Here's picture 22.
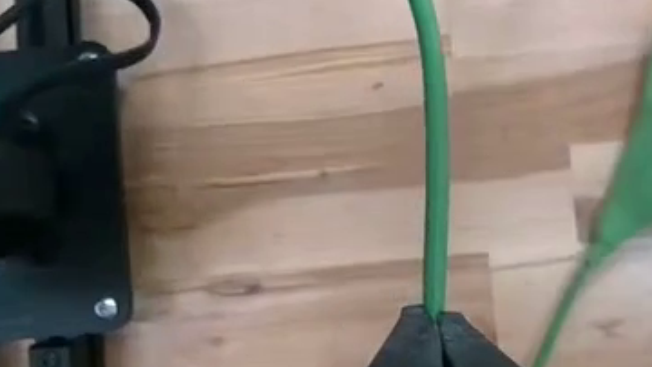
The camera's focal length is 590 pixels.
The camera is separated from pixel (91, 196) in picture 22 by 26.0cm.
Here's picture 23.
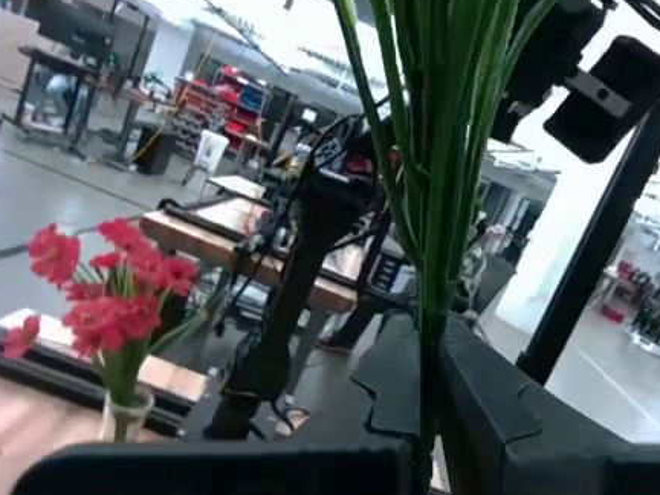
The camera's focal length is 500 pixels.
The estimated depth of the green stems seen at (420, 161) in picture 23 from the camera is 10.5cm.
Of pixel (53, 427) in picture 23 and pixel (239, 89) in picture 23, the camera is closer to pixel (53, 427) in picture 23.
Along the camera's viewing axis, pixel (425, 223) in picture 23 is 10.7cm out.
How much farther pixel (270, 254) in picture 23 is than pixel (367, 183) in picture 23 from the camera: 116.6cm.
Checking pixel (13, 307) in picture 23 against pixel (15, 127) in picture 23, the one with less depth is pixel (13, 307) in picture 23.
